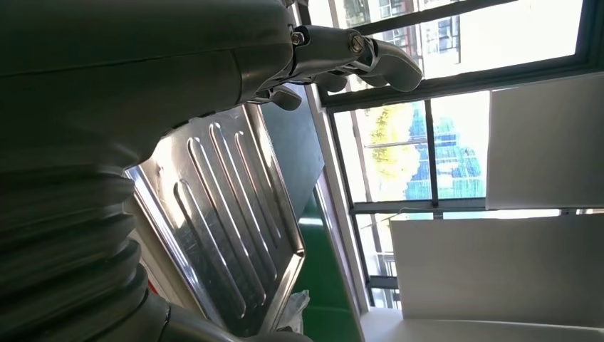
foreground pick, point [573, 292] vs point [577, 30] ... point [577, 30]
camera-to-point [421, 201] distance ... 2.66 m
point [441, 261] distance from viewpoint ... 2.45 m
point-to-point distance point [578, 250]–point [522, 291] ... 0.49 m
